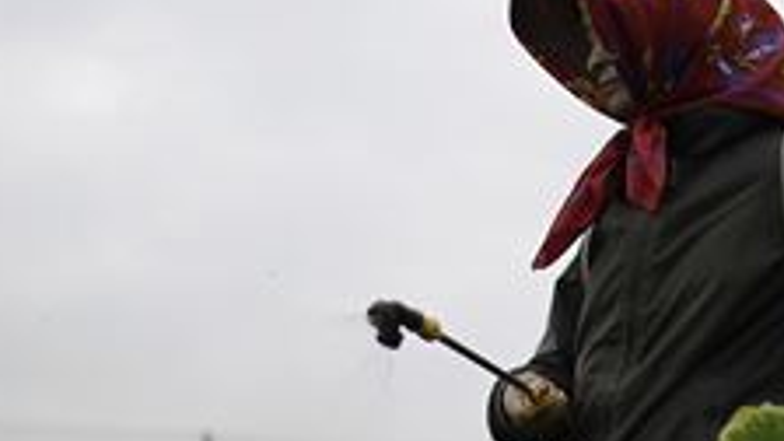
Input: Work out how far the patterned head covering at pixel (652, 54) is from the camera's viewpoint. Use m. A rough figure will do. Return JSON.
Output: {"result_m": 2.7}
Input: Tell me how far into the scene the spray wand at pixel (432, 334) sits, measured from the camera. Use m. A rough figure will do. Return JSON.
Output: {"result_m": 2.5}
